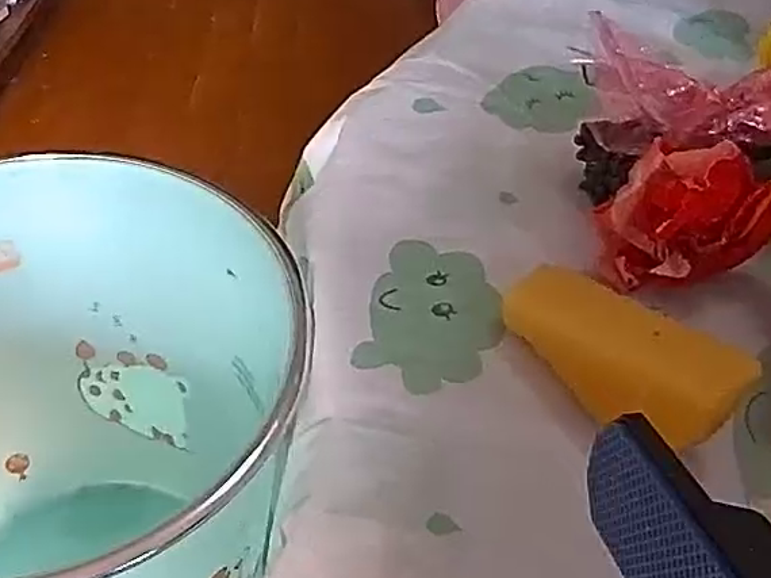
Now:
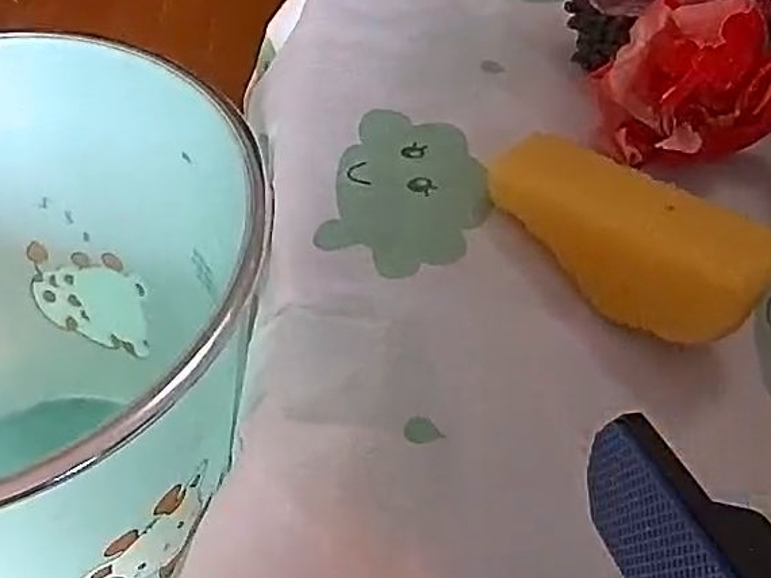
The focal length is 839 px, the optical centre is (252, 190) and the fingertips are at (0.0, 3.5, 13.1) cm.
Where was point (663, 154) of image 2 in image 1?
[656, 279]
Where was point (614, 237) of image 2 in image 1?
[608, 363]
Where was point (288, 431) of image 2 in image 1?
[327, 525]
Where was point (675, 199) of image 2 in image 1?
[662, 326]
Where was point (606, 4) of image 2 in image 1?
[610, 141]
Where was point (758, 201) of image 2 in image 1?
[742, 316]
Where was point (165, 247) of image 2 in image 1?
[208, 351]
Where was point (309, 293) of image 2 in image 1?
[346, 407]
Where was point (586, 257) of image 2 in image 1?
[584, 376]
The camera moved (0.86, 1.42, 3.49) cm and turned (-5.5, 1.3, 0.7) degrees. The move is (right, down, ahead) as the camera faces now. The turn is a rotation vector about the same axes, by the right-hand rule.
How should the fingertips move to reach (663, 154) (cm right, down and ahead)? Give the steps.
In image 1: (656, 279)
Lens distortion: too large to triangulate
Estimated depth: about 23.3 cm
Right of the camera: about 12.5 cm
Down from the camera: about -1.1 cm
From the fingertips = (right, down, depth) - fingertips = (12.5, -1.1, 23.3) - (0.0, 3.5, 13.1) = (12.5, -4.6, 10.2) cm
Between the fingers? no
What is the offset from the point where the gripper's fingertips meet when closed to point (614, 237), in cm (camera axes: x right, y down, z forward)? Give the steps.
In image 1: (608, 363)
Lens distortion: too large to triangulate
Estimated depth: about 18.6 cm
Right of the camera: about 8.6 cm
Down from the camera: about 1.1 cm
From the fingertips = (right, down, depth) - fingertips = (8.6, 1.1, 18.6) - (0.0, 3.5, 13.1) = (8.6, -2.4, 5.5) cm
Between the fingers? no
